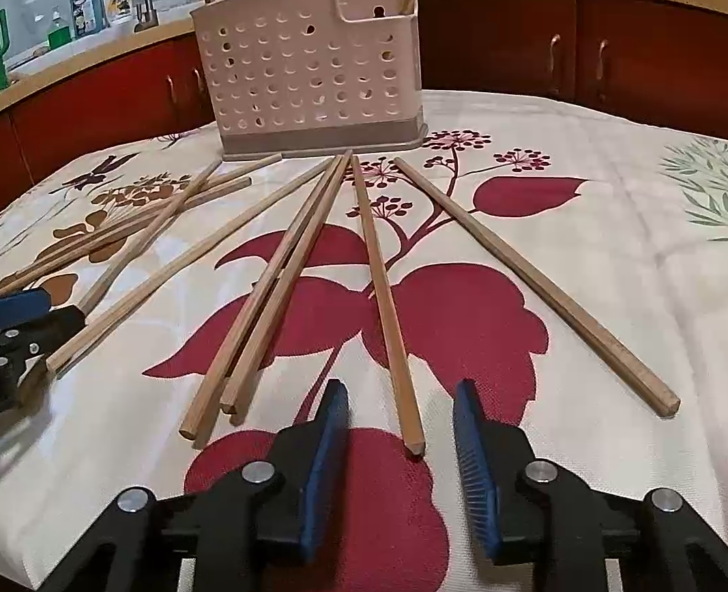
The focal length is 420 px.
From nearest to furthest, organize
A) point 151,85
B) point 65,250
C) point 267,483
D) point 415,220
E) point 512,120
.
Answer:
point 267,483 → point 415,220 → point 65,250 → point 512,120 → point 151,85

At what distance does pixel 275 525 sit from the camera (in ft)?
0.228

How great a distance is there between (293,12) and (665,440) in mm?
333

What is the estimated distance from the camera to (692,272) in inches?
6.17

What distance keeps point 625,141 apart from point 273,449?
362 mm

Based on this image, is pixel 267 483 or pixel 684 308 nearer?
pixel 267 483

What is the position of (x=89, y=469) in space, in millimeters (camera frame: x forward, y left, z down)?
(122, 104, 64)

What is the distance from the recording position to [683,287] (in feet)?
0.493

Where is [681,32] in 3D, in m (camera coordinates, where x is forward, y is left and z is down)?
(0.367, -0.429, -0.367)

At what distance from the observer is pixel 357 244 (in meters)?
0.212

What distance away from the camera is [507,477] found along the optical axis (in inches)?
3.06

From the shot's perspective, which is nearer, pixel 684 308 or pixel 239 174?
pixel 684 308

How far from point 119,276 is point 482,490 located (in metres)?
0.233

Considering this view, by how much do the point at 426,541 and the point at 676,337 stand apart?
12.1 cm

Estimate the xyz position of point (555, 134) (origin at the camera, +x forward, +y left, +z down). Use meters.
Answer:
(0.316, -0.162, -0.139)

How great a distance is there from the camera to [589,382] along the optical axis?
0.125 metres

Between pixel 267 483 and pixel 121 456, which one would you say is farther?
pixel 121 456

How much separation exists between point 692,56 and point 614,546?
2.099 feet

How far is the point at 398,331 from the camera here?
15.3 cm

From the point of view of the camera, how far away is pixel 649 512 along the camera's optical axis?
0.060 metres

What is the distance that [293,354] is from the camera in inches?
6.23

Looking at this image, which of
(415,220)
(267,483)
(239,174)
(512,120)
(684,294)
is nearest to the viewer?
(267,483)
